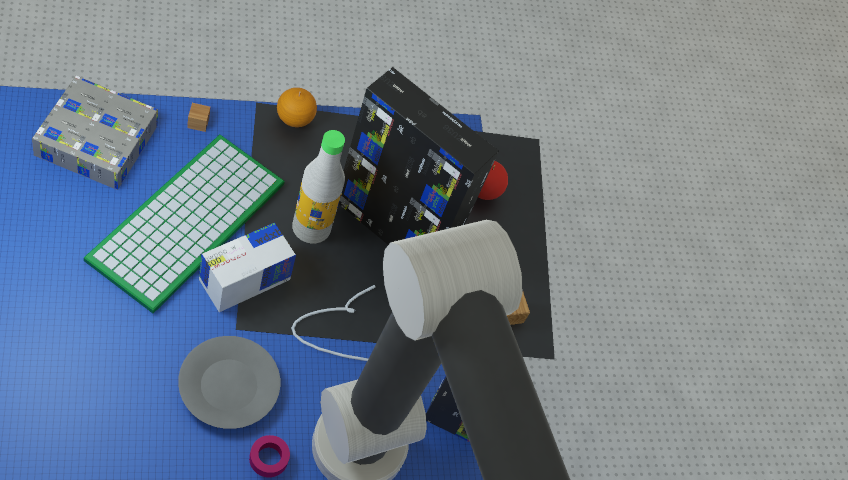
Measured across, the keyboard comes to 0.12 m.
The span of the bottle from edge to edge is 0.06 m.
